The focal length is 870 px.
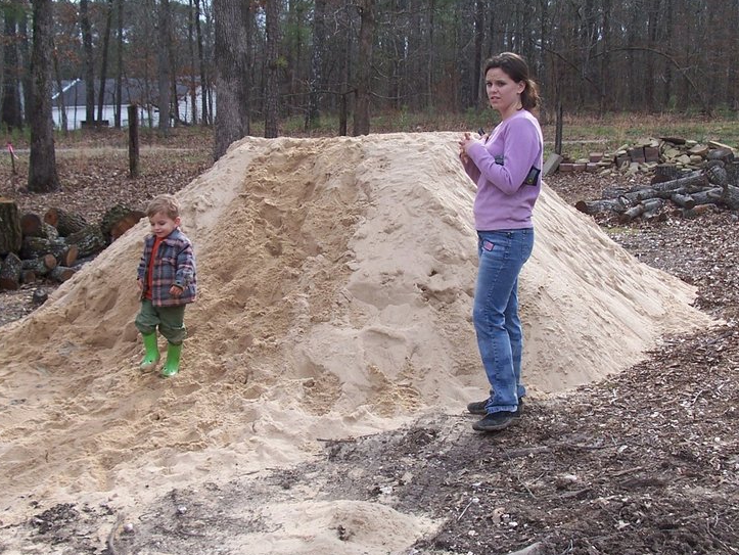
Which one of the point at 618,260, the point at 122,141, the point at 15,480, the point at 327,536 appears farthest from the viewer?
the point at 122,141

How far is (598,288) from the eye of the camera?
5773mm

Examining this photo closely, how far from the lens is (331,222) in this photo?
5657 millimetres

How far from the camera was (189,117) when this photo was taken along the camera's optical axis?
53631mm

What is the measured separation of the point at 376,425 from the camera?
433cm

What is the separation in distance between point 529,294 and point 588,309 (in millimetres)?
445

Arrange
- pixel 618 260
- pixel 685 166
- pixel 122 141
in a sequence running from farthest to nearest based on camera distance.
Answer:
pixel 122 141, pixel 685 166, pixel 618 260

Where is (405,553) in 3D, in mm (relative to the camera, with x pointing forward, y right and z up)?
(3113, 127, -987)

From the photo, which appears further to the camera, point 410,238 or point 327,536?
point 410,238

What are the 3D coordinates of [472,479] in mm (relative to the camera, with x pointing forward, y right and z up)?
(3662, 433, -850)

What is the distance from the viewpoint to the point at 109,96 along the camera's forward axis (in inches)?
2134

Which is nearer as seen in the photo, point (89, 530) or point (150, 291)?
point (89, 530)

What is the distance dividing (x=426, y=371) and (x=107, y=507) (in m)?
1.79

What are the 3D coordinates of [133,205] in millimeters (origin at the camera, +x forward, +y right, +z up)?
(12472, -3428, 1039)

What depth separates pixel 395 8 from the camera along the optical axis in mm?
28482

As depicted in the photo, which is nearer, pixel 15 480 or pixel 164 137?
pixel 15 480

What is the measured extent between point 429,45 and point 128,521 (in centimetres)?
2625

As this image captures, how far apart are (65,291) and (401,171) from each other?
2.66 metres

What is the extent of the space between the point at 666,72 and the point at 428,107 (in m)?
8.42

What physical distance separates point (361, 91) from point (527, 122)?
1246cm

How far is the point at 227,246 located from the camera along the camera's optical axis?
18.9 ft

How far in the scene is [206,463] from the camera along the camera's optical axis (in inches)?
161

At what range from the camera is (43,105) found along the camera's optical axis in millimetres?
14001
